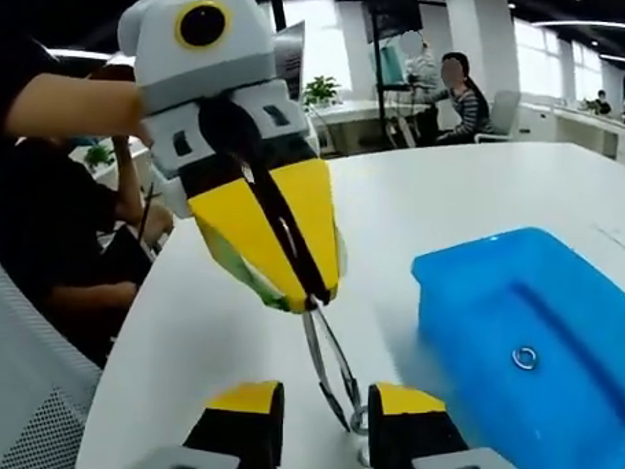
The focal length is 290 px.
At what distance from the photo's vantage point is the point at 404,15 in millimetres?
1302

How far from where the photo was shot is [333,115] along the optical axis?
197.3 centimetres

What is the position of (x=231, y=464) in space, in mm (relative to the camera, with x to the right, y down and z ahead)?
(-21, 56, 53)

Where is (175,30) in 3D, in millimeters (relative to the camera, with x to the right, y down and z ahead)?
(-69, -102, 106)

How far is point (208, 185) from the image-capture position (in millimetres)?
95

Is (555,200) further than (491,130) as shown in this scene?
No

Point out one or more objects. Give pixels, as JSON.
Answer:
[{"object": "tweezers", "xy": [330, 366]}]

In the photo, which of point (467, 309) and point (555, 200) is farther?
point (555, 200)

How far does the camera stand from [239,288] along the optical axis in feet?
0.869

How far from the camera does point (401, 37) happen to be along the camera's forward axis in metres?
1.423

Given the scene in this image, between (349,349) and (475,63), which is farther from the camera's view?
(475,63)

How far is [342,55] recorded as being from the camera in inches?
142.70

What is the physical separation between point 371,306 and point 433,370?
7.5cm

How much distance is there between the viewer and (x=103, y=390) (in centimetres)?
16.4

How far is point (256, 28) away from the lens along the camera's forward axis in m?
0.124

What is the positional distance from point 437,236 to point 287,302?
256 millimetres

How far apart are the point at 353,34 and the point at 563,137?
311.5 centimetres

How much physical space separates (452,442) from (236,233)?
0.285 ft
